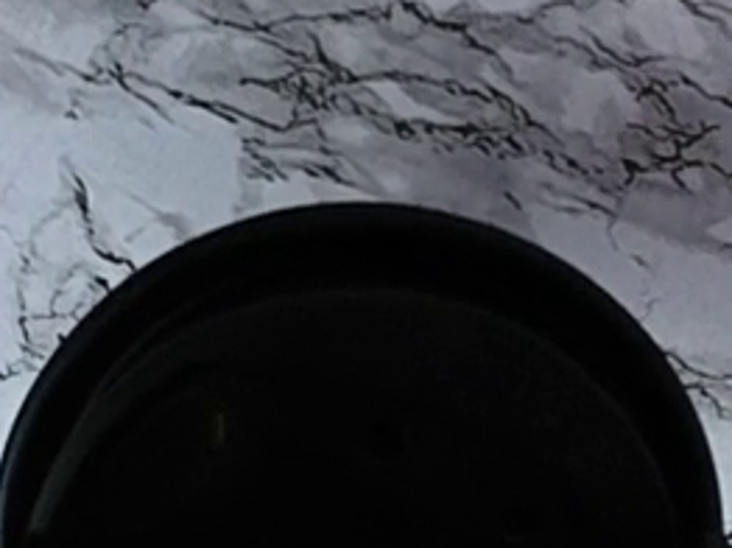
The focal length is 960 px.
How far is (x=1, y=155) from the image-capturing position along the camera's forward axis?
0.217 metres

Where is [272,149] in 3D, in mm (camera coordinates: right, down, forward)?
(-21, -28, 218)

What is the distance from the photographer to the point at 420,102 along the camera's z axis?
8.60 inches

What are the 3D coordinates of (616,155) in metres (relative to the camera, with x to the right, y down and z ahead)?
(0.058, -0.027, 0.219)

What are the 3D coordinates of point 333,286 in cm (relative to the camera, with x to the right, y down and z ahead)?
(-0.3, 0.1, 10.1)

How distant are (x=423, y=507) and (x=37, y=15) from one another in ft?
0.555

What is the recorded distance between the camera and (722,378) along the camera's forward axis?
0.221 metres

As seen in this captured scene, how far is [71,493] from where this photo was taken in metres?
0.098

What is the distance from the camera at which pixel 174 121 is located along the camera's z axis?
21.8 centimetres

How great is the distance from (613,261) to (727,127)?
4.3cm

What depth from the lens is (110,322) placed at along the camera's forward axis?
4.23 inches

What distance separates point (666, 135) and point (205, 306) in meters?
0.149

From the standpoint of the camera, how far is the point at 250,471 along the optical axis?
0.321ft

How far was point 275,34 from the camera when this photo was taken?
0.217m

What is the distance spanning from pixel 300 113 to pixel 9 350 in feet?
0.292

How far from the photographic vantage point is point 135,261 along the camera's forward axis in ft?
0.716

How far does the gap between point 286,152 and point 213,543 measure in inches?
5.24
